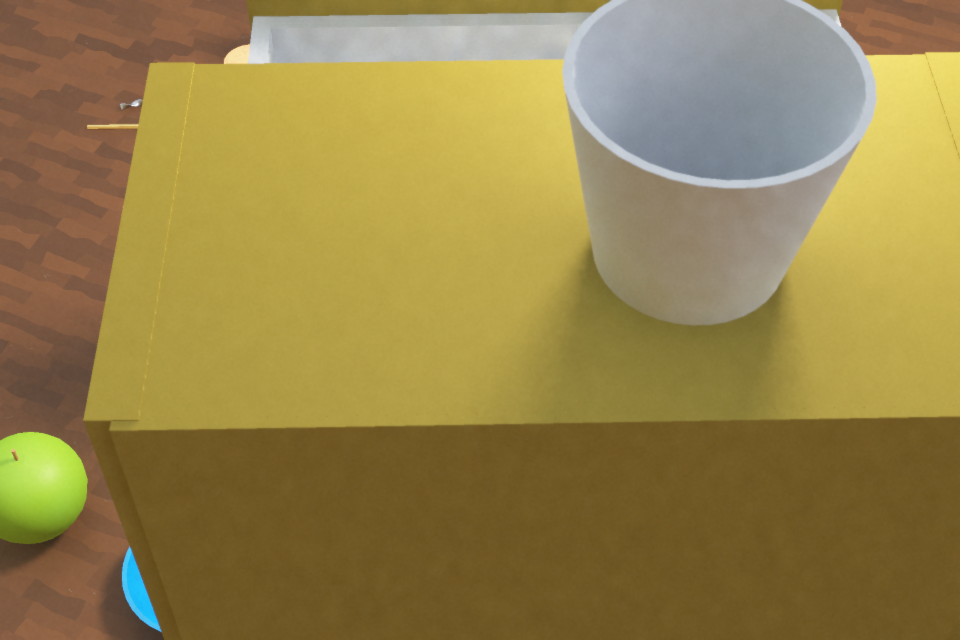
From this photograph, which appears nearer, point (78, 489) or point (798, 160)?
point (798, 160)

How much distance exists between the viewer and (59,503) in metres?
0.92

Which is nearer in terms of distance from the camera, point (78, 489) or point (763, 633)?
point (763, 633)

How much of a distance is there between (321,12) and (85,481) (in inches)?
17.69

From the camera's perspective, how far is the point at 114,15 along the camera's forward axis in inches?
51.46

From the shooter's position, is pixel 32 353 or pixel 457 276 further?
pixel 32 353

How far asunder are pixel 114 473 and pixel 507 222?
0.15 m

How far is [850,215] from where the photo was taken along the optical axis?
489mm

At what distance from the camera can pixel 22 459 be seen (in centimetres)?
92.1

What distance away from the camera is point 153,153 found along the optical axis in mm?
507

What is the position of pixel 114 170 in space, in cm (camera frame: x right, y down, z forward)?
(-30.1, -12.3, 118.2)

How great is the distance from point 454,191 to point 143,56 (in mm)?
849

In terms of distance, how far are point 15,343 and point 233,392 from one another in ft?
2.24

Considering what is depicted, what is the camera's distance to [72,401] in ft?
3.39

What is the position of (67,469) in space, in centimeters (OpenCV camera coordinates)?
(-26.8, 9.7, 93.1)

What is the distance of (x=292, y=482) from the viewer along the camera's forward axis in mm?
457

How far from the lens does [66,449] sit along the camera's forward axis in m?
0.94
